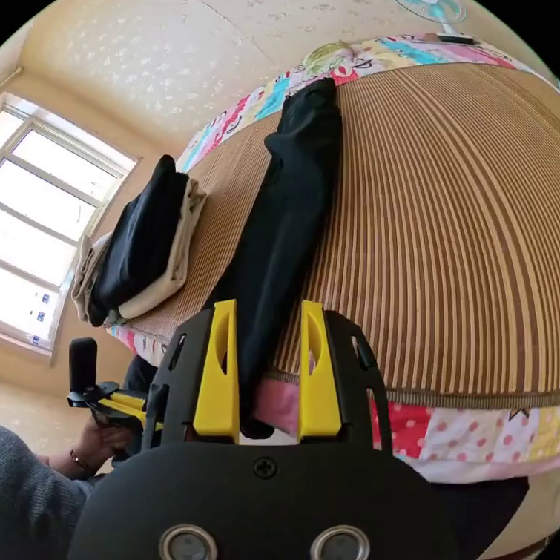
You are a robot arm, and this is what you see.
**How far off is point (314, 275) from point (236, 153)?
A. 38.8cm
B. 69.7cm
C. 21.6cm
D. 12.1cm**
B.

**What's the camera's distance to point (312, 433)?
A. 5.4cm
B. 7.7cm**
A.

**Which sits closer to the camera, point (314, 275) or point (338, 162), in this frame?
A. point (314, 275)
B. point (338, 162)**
A.

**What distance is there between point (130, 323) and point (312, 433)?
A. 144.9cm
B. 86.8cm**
B.

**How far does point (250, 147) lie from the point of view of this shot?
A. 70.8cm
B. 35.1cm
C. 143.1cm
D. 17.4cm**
A.

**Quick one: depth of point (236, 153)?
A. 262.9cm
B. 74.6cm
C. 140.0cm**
B.

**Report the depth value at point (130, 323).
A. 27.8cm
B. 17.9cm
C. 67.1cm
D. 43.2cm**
C.

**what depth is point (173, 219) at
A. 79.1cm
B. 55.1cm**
B.

